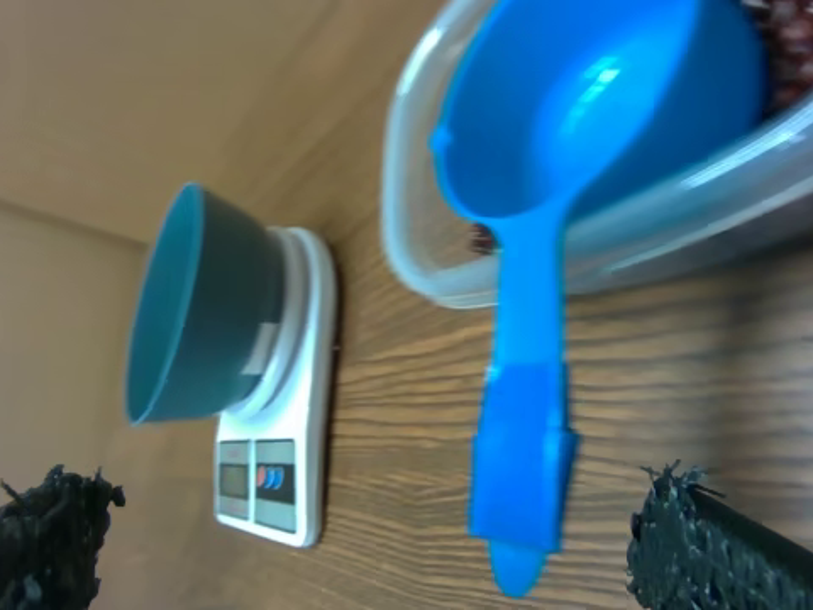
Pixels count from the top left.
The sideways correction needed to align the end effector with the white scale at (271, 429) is 7.2cm to the left.
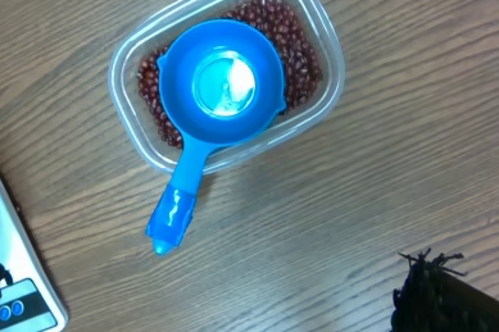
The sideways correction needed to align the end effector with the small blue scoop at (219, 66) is 1.1cm to the right.
